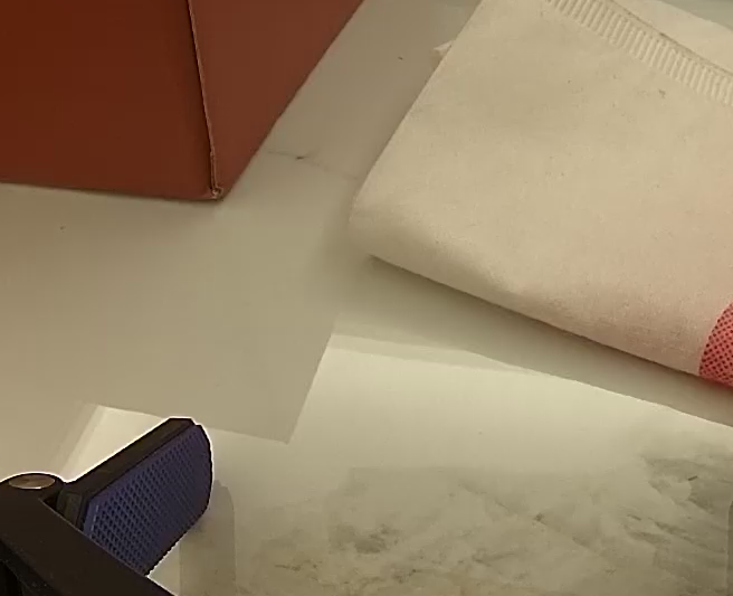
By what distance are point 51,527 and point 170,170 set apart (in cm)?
14.5

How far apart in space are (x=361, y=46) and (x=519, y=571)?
20.7 centimetres

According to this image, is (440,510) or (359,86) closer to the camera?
(440,510)

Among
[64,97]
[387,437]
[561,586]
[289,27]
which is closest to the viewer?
[561,586]

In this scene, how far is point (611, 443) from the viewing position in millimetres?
156

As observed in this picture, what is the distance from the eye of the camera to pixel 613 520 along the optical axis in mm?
143

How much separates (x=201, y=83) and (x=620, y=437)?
0.127 metres

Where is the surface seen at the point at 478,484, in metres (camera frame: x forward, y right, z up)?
(0.153, 0.020, -0.035)

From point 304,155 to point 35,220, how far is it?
81 mm

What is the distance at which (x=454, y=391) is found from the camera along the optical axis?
0.170m

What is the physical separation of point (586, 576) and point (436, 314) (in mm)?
72

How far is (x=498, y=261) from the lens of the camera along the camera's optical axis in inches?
7.34

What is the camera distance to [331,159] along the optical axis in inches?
9.33

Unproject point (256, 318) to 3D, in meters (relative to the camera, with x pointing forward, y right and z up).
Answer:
(0.192, -0.025, -0.005)

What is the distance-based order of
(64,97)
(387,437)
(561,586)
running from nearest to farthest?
(561,586), (387,437), (64,97)

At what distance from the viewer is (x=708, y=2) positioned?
31.0 cm

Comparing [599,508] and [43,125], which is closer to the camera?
[599,508]

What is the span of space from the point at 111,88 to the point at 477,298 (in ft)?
0.351

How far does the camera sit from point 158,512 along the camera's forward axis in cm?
12.0

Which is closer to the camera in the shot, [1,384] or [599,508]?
[599,508]

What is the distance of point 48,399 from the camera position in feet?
0.581

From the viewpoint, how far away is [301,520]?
15.1cm

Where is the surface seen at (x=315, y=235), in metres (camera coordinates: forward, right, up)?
(0.213, -0.013, 0.016)
